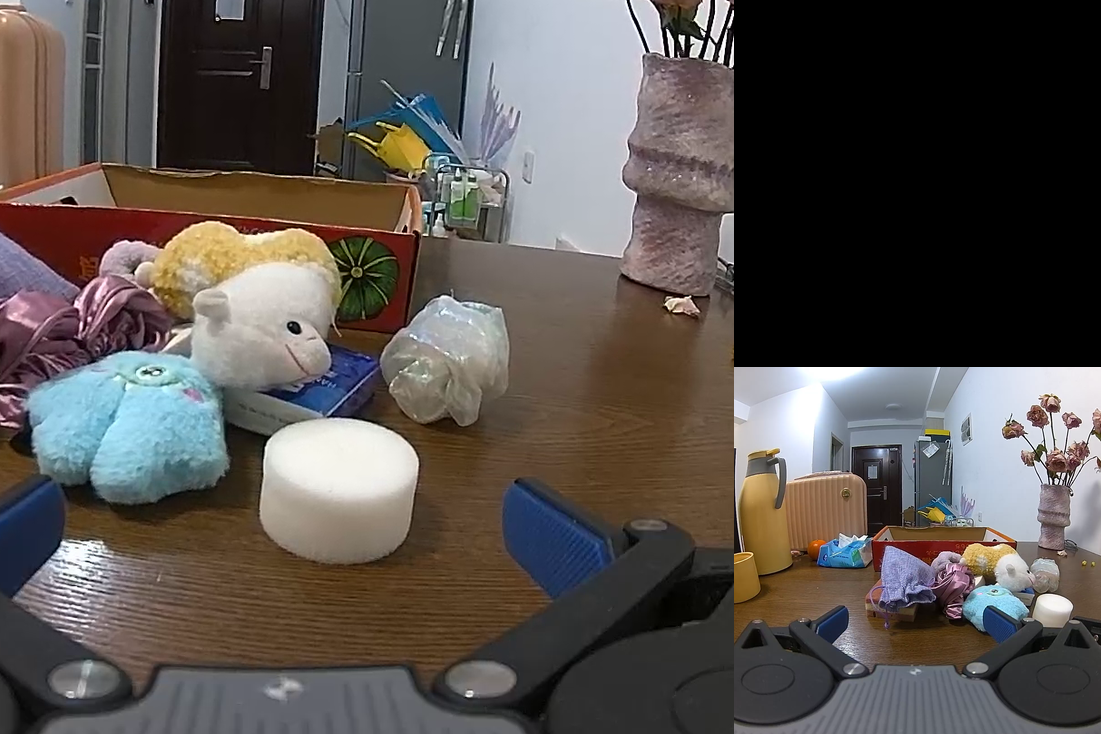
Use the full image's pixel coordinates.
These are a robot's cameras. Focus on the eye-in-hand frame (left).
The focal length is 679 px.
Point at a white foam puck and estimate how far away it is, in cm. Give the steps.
Location: (338, 490)
Opposite edges: (260, 485), (415, 497)
Size in the image = sqrt((415 - 260)^2 + (497 - 485)^2) = 155 px
Actual size ≈ 5.6 cm
Depth = focal length * actual size / size in the image = 679 * 5.6 / 155 = 24.5 cm
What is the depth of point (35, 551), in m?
0.111
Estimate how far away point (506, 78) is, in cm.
218.5
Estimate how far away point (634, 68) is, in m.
1.145
